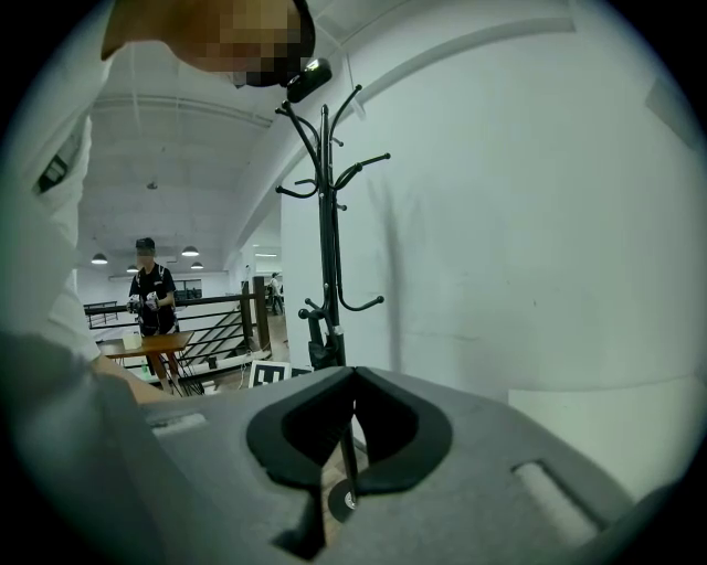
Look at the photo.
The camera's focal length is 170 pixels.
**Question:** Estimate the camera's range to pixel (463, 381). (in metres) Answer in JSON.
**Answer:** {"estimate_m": 0.45}

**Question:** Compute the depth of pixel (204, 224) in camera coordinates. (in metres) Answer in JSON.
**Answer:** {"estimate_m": 4.19}

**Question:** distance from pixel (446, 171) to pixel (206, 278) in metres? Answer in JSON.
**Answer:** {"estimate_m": 6.93}

